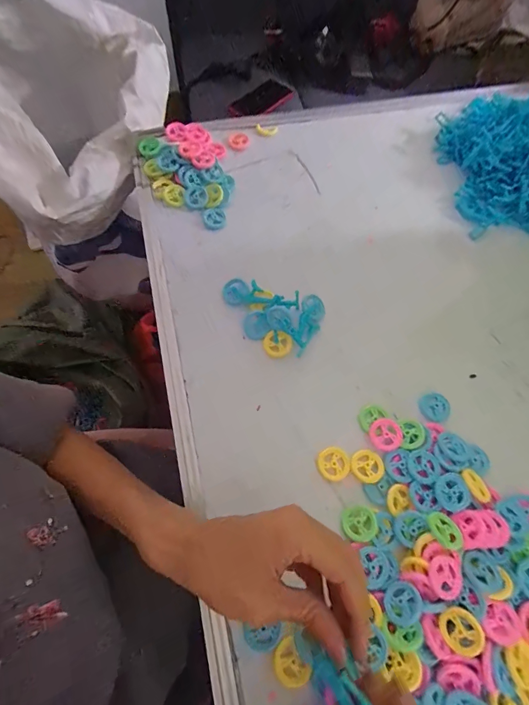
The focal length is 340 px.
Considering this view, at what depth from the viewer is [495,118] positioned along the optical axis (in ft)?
1.508

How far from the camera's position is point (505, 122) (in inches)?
17.61

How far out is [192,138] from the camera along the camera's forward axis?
0.460 meters

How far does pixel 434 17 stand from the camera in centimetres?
88.3

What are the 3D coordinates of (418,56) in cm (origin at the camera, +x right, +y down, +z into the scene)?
(42.9, -82.7, 96.1)

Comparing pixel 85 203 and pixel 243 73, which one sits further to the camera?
pixel 243 73

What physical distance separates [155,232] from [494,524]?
0.452m

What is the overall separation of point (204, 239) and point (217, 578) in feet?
1.140

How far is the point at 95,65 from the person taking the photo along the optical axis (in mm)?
573

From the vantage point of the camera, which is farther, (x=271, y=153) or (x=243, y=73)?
(x=243, y=73)

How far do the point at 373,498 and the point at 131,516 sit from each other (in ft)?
0.667

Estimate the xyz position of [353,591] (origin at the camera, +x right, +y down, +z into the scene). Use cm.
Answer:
(5.2, 14.0, 20.2)

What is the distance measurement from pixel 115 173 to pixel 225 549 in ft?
1.511

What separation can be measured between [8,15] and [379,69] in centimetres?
89.0

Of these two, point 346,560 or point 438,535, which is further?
point 438,535

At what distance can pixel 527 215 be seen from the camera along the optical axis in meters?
0.434

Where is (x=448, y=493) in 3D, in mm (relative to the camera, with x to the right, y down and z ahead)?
(159, 121, 297)

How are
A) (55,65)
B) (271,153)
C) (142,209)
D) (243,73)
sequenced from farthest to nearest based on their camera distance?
(243,73)
(55,65)
(271,153)
(142,209)

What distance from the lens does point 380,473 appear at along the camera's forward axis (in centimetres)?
31.4

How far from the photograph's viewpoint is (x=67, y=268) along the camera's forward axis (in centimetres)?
62.7

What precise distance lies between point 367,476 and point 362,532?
0.047m

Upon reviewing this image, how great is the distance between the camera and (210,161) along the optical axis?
44.7 centimetres

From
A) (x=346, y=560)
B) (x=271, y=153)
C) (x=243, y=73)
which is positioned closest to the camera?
(x=346, y=560)
